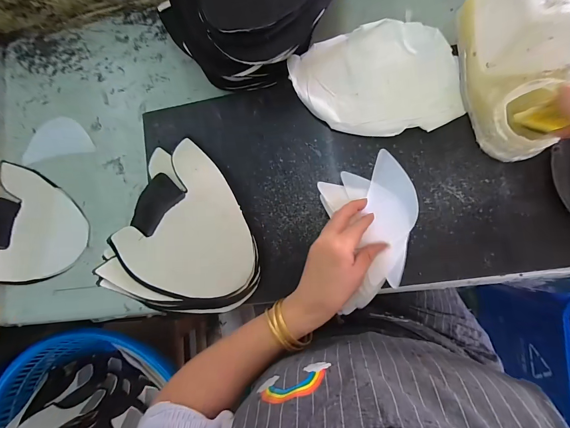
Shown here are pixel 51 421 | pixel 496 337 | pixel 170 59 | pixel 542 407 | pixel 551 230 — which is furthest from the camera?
pixel 496 337

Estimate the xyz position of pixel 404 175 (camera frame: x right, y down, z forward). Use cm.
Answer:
(15.3, -5.0, 36.0)

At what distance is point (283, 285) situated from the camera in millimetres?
373

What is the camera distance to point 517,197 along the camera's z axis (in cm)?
34.1

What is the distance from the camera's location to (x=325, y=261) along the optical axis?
0.964 ft

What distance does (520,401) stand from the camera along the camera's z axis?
0.20 m

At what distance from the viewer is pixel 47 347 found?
71.1 centimetres

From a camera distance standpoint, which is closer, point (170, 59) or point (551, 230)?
point (551, 230)

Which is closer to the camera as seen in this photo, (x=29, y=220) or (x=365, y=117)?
(x=365, y=117)

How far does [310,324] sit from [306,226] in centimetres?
12.8

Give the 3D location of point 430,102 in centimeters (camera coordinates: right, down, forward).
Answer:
(18.4, -14.1, 35.6)

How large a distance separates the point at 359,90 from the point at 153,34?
372mm

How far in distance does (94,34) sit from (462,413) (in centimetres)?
71.7

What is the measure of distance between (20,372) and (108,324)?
0.20 meters

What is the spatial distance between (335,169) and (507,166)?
0.21 metres

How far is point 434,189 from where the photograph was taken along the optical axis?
1.165 feet

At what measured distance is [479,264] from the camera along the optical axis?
0.34 metres

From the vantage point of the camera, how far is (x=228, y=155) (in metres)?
0.40

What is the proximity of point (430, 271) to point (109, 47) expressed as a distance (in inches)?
24.55

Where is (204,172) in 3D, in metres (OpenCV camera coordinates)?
(-0.112, -0.058, 0.392)

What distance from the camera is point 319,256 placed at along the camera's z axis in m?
0.30

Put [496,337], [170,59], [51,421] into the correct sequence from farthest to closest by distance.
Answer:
[496,337] > [51,421] > [170,59]
